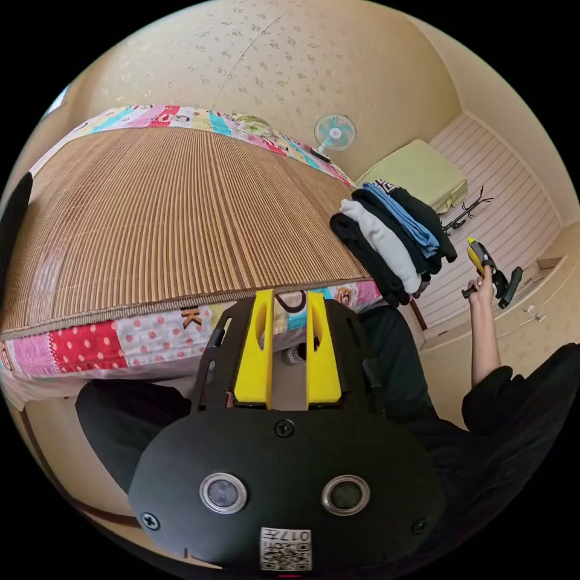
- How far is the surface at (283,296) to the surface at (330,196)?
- 615 millimetres
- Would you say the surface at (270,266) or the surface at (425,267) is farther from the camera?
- the surface at (425,267)
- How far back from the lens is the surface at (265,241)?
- 296 millimetres
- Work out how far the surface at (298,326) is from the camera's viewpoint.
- 283 millimetres
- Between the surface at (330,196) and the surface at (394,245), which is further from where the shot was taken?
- the surface at (330,196)
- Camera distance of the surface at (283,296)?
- 261 millimetres
